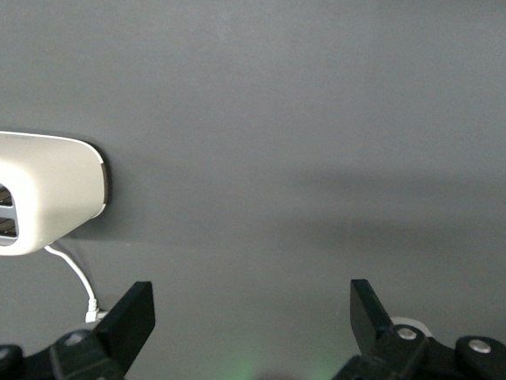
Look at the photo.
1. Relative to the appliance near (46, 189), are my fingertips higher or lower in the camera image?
Lower.
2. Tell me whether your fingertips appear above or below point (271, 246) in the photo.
Below.
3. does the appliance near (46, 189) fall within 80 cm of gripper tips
Yes.
